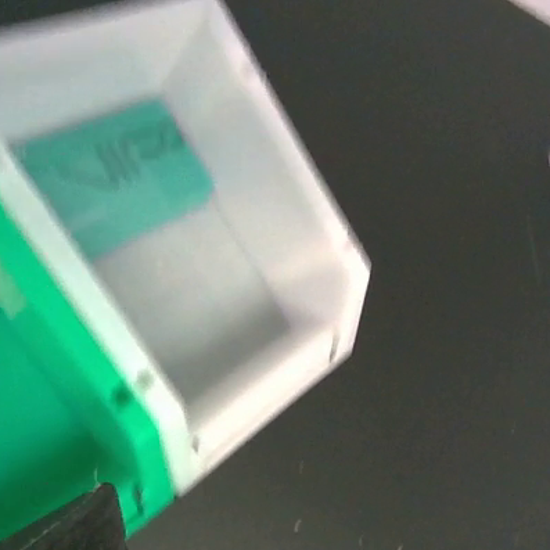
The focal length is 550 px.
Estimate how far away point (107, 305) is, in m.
0.189
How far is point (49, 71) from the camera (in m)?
0.204
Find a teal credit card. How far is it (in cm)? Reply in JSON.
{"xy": [119, 173], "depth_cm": 26.2}
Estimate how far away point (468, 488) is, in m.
0.388
